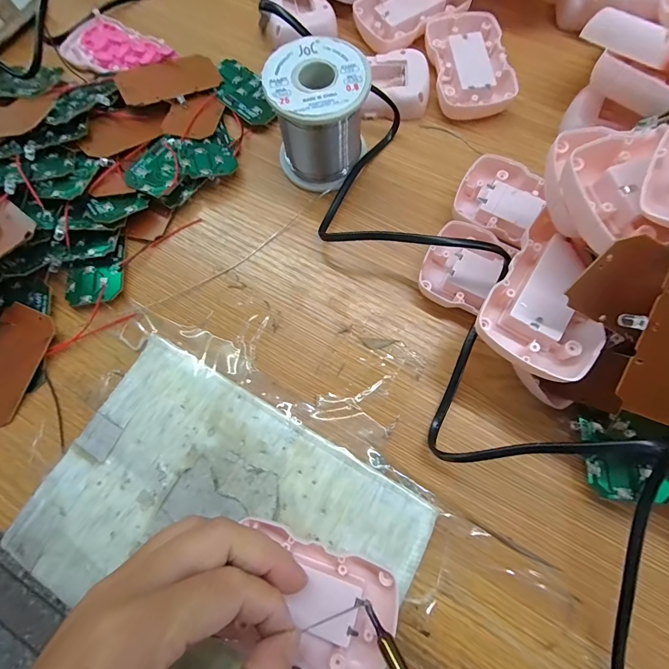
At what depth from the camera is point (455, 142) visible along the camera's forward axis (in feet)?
0.909

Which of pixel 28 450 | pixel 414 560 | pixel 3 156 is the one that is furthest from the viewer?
pixel 3 156

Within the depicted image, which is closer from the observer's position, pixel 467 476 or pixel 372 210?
pixel 467 476

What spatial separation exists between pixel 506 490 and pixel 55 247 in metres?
0.319

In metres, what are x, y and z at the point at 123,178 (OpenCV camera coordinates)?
(-0.147, -0.109, 0.262)

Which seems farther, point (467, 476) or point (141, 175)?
point (141, 175)

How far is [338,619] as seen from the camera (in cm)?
17.3

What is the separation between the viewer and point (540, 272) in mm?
188

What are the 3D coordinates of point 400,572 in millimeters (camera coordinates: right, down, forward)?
(34, 124, 195)

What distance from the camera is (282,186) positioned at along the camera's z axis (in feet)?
0.892

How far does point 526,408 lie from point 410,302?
94 millimetres

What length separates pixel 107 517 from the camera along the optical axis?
0.683ft

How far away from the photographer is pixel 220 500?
8.22 inches

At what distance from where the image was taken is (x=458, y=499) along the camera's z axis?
20.8cm

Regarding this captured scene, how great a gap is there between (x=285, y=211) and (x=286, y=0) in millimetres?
197

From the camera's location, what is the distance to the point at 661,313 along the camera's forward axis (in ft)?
0.469

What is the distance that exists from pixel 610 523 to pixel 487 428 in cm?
7.7

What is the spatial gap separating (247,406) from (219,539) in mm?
79

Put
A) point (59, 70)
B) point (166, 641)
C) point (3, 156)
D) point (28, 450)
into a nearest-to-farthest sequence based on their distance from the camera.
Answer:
point (166, 641)
point (28, 450)
point (3, 156)
point (59, 70)

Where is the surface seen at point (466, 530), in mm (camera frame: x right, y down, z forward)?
(72, 106, 203)

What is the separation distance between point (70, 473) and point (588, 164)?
31.4cm

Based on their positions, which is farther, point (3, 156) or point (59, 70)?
point (59, 70)

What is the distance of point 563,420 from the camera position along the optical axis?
0.216 metres
